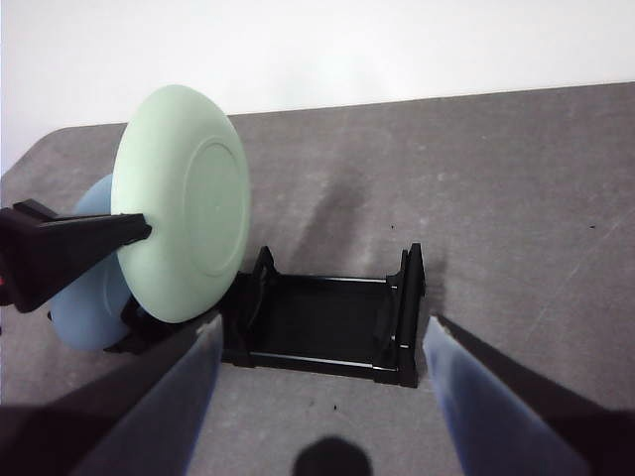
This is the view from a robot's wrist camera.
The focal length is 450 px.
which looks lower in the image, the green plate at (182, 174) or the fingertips The fingertips are lower in the image.
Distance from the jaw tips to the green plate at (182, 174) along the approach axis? Roughly 23 centimeters ahead of the tips.
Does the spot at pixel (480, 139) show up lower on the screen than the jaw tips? No.
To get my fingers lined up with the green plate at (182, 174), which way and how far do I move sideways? For the green plate at (182, 174): 11 centimeters to the left.
